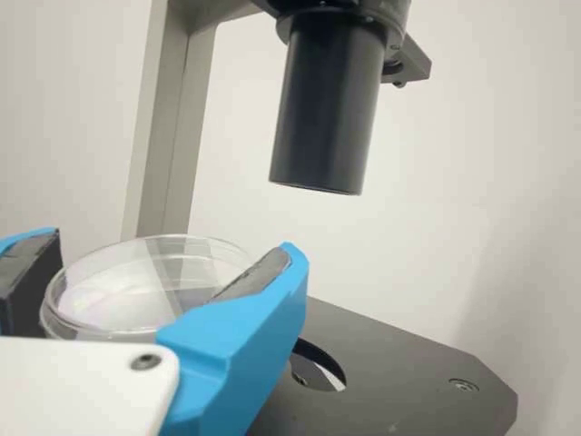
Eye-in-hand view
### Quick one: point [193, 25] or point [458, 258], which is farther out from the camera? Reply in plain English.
Point [458, 258] is further.

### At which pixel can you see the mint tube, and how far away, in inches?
No mint tube in view, so I can't say.

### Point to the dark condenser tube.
[327, 99]

